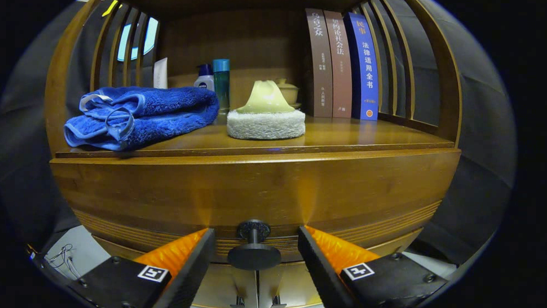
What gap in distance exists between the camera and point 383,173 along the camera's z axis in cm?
12.6

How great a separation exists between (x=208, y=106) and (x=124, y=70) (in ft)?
0.786

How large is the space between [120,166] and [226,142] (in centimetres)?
9.2

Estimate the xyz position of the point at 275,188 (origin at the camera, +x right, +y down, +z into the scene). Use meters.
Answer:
(0.001, 0.027, 0.120)

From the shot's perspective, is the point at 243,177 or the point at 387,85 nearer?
the point at 243,177

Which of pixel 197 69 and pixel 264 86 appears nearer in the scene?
pixel 264 86

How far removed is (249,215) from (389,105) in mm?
338

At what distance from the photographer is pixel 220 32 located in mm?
362

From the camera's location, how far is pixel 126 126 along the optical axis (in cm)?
9.8

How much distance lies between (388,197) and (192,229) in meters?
0.173

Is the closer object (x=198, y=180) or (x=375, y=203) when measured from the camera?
(x=198, y=180)

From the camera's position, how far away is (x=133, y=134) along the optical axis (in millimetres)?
109

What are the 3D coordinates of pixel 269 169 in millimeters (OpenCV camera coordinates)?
(-3, 12, 115)

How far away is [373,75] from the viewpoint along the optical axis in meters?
0.268

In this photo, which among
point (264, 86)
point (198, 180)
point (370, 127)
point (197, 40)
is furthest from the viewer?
point (197, 40)

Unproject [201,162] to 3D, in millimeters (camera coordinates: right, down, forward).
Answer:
(-47, 6, 111)

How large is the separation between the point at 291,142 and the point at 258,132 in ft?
0.094

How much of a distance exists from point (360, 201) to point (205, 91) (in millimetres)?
238

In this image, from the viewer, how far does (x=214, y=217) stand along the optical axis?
124 millimetres

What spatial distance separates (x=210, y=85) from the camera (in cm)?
36.0

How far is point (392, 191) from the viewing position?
0.134m

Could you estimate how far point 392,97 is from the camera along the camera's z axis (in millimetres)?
277

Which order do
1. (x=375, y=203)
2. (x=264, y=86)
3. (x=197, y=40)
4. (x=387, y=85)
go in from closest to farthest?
(x=375, y=203), (x=264, y=86), (x=387, y=85), (x=197, y=40)
